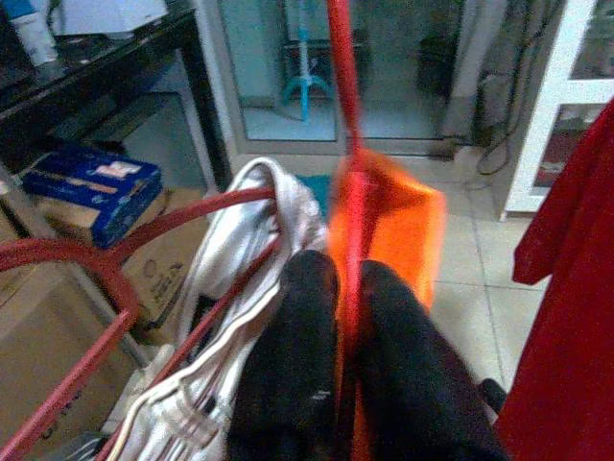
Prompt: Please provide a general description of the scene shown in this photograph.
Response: The photograph shows an indoor room with a pale tiled floor, where dark gripper fingers are positioned in front of white and orange fabric and red bars. Cardboard boxes and a blue package sit beneath a dark counter on the left, while red fabric hangs on the right. A glass door or panel stands in the background, with a light blue stand visible behind it.

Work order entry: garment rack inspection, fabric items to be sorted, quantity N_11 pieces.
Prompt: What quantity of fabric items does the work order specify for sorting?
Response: The work order specifies N_11 pieces.

Prompt: Please identify which of pixel <480, 32> and pixel <194, 441> is nearest the camera.
Response: pixel <194, 441>

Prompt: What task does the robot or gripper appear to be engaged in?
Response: Handling hanging clothes or fabric

